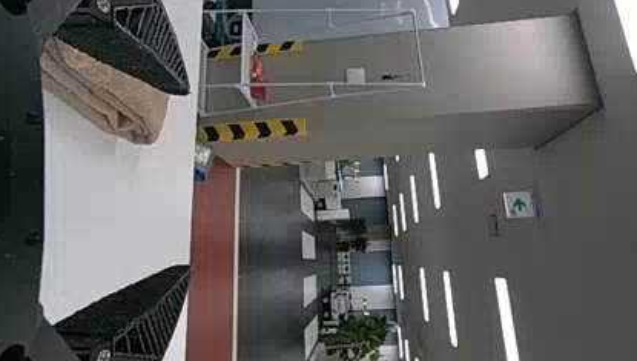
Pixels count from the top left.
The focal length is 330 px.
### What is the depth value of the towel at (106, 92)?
37 cm

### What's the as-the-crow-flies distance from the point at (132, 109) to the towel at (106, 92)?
3 cm

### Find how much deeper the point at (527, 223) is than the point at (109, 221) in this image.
269 cm

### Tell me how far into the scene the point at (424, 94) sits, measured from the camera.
221 cm

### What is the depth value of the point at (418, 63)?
229 cm

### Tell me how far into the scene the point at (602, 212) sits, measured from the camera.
212 cm

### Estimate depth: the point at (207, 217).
262 cm

